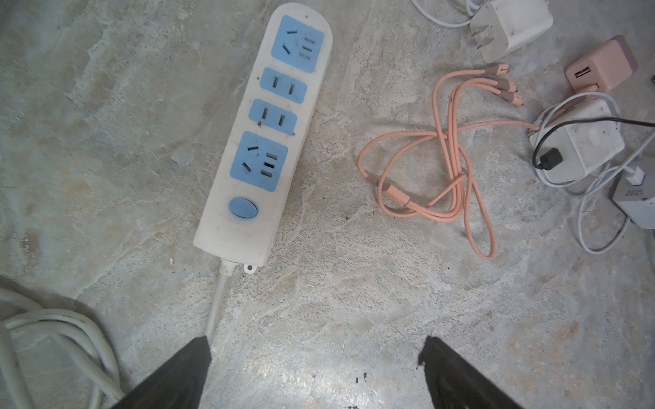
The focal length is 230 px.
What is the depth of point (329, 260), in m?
0.203
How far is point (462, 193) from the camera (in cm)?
20.9
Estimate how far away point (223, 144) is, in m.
0.192
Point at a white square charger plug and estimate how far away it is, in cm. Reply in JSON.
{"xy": [510, 30], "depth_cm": 21.1}
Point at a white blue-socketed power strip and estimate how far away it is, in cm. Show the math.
Position in the image: (263, 141)
Opposite edges: (233, 125), (301, 147)
Size in the image = sqrt((301 - 233)^2 + (147 - 125)^2) = 71 px
True size ≈ 5.1 cm
Distance = focal length * true size / size in the image = 230 * 5.1 / 71 = 16.5 cm
